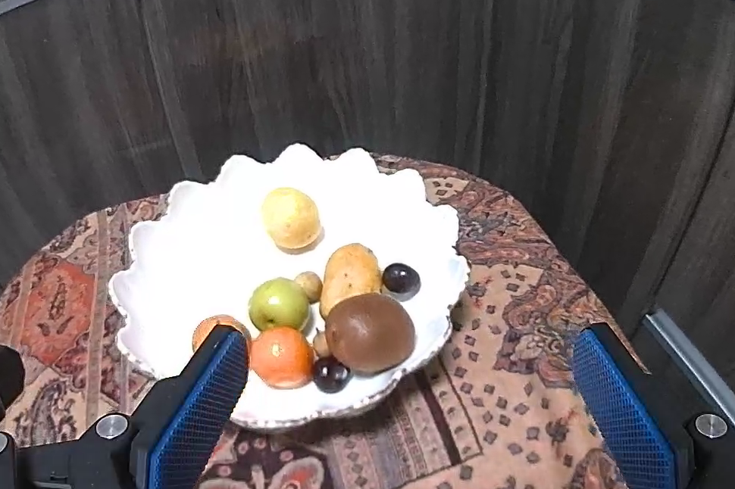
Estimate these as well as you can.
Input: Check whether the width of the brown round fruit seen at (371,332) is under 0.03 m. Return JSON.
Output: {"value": false}
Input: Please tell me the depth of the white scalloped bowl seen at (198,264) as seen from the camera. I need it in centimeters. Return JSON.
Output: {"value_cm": 39.2}
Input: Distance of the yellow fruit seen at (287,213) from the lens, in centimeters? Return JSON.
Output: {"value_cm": 40.4}
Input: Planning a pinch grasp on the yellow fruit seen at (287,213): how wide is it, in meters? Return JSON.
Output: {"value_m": 0.052}
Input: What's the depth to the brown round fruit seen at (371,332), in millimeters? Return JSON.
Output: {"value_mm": 297}
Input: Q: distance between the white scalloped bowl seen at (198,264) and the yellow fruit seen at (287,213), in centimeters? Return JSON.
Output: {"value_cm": 9.7}
